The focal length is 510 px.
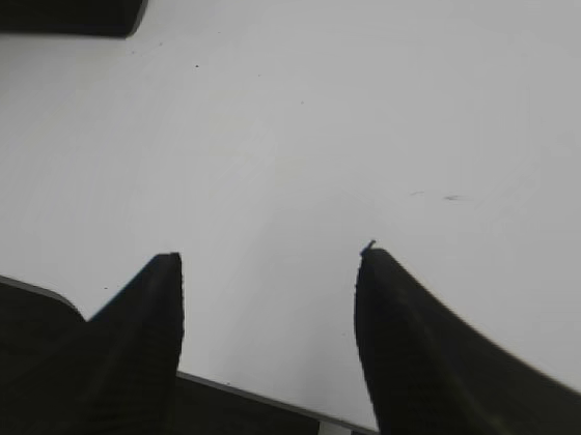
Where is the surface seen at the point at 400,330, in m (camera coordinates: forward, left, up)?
(0.091, -0.019, -0.020)

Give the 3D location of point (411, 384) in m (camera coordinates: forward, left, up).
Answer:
(0.086, -0.020, -0.027)

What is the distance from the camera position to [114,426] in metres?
0.071

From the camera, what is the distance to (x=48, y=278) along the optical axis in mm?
318

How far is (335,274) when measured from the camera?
338 millimetres

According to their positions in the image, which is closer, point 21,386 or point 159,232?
point 21,386

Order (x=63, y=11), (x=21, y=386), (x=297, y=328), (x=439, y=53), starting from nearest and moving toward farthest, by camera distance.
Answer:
(x=21, y=386) → (x=297, y=328) → (x=63, y=11) → (x=439, y=53)

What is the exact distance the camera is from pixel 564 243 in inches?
14.41

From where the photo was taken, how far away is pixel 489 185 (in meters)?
0.386

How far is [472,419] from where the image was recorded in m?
0.063

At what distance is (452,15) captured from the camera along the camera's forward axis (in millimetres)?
482

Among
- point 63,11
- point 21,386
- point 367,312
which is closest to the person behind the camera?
point 21,386

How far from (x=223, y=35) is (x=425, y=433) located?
1.373 feet

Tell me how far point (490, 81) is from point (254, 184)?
23.2 cm

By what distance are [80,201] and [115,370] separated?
301mm

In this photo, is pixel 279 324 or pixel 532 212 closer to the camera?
pixel 279 324

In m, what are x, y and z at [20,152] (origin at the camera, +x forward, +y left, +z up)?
(0.363, 0.195, 0.047)

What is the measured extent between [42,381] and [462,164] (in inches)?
14.49

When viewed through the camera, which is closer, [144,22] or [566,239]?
[566,239]

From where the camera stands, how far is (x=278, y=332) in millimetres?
315

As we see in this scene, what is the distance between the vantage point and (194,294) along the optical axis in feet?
1.058

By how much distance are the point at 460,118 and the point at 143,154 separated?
253mm

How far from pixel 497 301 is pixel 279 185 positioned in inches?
6.47
